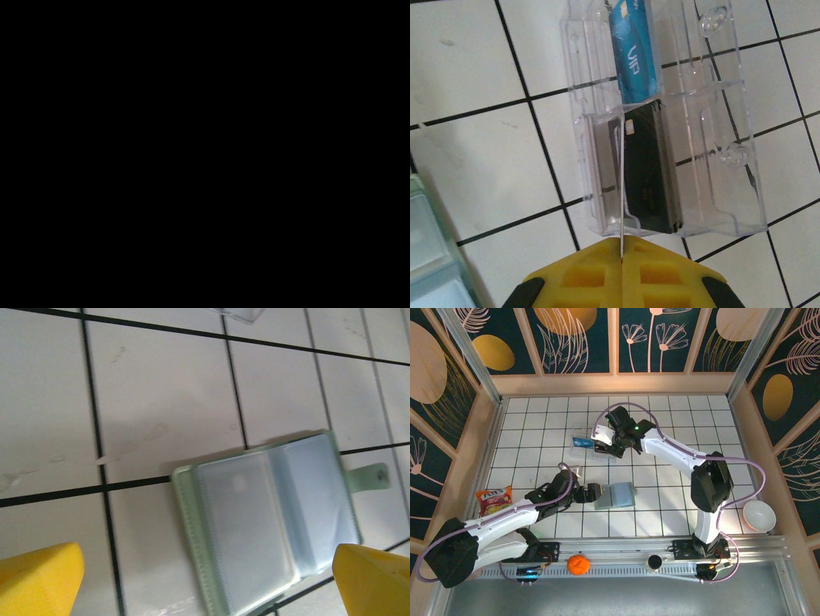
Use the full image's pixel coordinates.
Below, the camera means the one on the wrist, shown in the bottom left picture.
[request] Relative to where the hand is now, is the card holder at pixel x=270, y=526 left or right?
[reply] Right, judging by the image.
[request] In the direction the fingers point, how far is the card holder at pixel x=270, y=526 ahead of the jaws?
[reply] 6.6 cm ahead.
